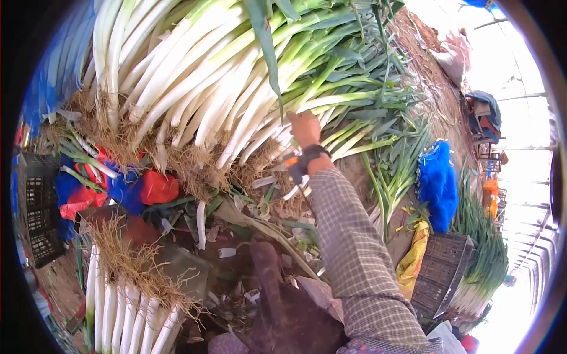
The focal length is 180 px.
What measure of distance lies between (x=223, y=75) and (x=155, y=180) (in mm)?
333

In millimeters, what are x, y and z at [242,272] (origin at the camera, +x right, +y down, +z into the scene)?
(-158, 296, 566)

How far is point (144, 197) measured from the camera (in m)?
0.375

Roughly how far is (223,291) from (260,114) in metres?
0.594

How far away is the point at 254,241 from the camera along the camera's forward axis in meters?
0.548

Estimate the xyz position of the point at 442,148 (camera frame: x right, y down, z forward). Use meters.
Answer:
(0.904, -0.228, 0.751)

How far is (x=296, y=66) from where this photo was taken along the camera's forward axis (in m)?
0.389

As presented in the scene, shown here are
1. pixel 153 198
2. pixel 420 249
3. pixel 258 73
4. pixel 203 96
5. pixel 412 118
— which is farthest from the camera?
pixel 412 118

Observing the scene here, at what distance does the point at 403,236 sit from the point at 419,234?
89 mm

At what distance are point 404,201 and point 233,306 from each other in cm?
86.0

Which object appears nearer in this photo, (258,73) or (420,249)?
(258,73)

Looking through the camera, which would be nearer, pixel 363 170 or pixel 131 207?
pixel 131 207

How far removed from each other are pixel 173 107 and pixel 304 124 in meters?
0.298

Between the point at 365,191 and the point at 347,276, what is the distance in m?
0.503

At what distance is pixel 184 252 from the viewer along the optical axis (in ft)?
1.153

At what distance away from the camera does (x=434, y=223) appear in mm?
748

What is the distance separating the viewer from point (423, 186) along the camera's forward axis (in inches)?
27.55

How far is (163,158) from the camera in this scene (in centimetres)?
29.8

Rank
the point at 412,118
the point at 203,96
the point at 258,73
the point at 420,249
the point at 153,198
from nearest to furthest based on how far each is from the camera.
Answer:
the point at 203,96 → the point at 258,73 → the point at 153,198 → the point at 420,249 → the point at 412,118

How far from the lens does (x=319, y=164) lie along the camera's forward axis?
362mm

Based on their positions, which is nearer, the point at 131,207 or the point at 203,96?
the point at 203,96

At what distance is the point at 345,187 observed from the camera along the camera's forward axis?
307 mm

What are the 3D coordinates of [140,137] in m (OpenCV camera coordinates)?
(-0.268, -0.092, 0.239)
